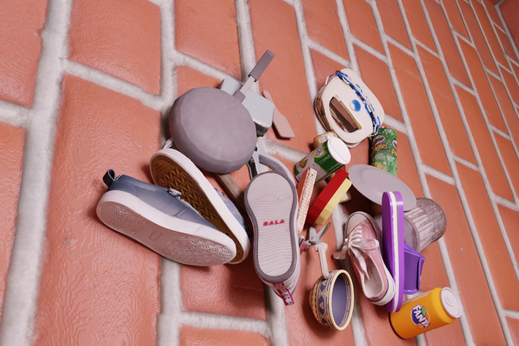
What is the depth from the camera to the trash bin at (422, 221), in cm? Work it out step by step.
Opposite edges: (421, 197), (421, 252)
True span across the line of sight ≈ 13.2 cm
Apparent span = 252 − 197 = 55 px
Focal length ≈ 520 px
Distance from the camera = focal length × true span ÷ apparent span = 520 × 13.2 ÷ 55 = 124.8 cm
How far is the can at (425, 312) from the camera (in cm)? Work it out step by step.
Opposite edges: (390, 324), (460, 299)
True span across the line of sight ≈ 16.1 cm
Apparent span = √((460 − 390)² + (324 − 299)²) = 74 px
Distance from the camera = focal length × true span ÷ apparent span = 520 × 16.1 ÷ 74 = 113.1 cm
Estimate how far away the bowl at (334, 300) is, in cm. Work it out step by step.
Opposite edges: (335, 269), (335, 330)
True span across the line of sight ≈ 11.6 cm
Apparent span = 330 − 269 = 61 px
Distance from the camera = focal length × true span ÷ apparent span = 520 × 11.6 ÷ 61 = 98.9 cm
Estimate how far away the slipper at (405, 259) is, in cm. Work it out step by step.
Opposite edges: (393, 192), (399, 310)
True span across the line of sight ≈ 25.4 cm
Apparent span = √((399 − 393)² + (310 − 192)²) = 118 px
Distance from the camera = focal length × true span ÷ apparent span = 520 × 25.4 ÷ 118 = 111.9 cm
